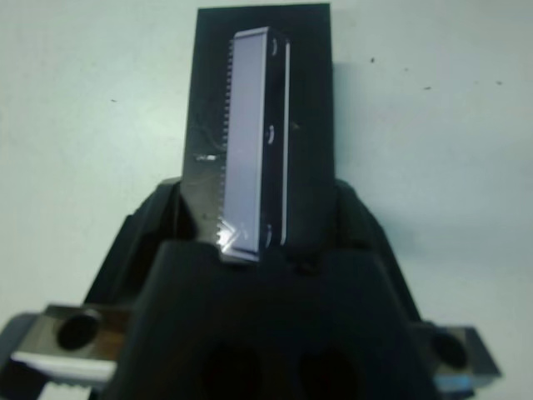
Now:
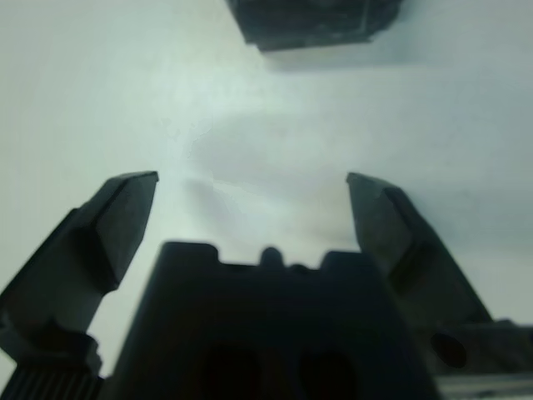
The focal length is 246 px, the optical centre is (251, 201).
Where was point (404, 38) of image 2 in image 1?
hidden
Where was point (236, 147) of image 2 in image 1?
hidden
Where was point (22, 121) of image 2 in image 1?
[26, 291]
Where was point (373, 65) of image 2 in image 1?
hidden
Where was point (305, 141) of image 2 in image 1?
hidden
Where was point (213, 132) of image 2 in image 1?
hidden
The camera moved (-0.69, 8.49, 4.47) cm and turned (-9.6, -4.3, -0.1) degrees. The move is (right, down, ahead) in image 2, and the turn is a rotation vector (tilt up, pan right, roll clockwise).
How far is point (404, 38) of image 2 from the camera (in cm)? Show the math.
Same point in image 1: hidden, so can't triangulate
Estimated depth: about 10.4 cm
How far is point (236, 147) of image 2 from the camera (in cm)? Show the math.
Same point in image 1: hidden, so can't triangulate
Estimated depth: about 12.9 cm
